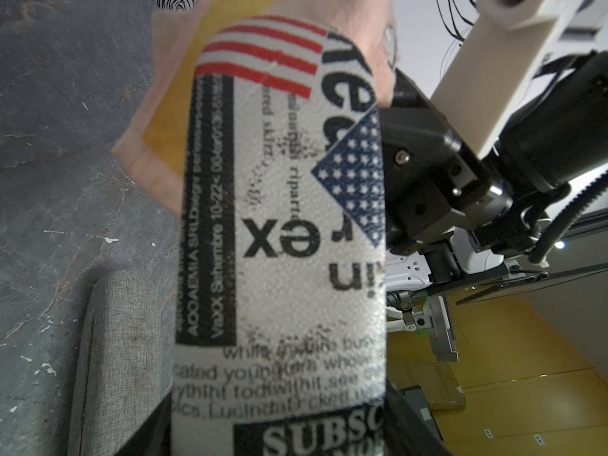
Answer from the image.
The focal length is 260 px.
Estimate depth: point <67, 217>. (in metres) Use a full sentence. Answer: The camera sees point <67, 217> at a depth of 0.220 m.
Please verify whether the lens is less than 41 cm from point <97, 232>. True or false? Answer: True.
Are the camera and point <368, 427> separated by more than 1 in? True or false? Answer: True.
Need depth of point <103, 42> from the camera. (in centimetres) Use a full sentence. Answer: The estimated depth of point <103, 42> from the camera is 33.3 cm.
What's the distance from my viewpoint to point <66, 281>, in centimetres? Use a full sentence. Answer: The depth of point <66, 281> is 20.4 cm.
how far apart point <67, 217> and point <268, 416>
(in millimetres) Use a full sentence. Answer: The straight-line distance between point <67, 217> and point <268, 416> is 269 mm.
